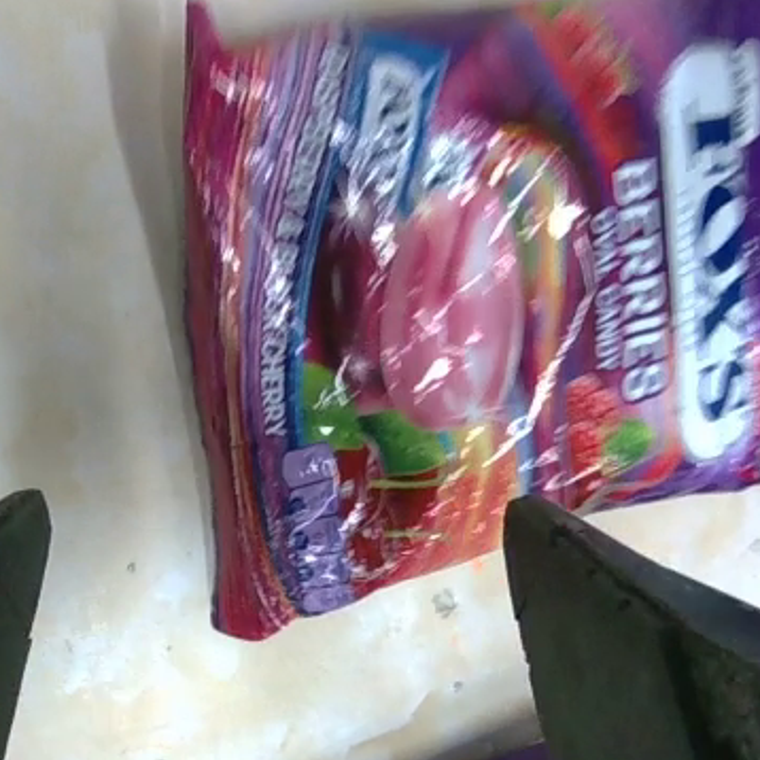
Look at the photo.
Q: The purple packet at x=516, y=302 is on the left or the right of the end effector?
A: right
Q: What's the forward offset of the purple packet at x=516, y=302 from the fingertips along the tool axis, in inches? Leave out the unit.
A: 2.0
